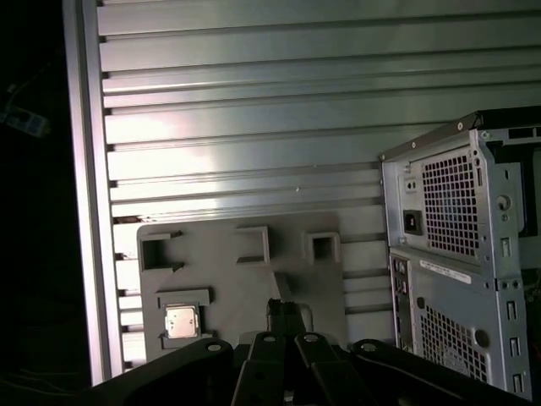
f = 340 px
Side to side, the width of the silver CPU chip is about 0.03 m.
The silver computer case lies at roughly 0.25 m from the camera.
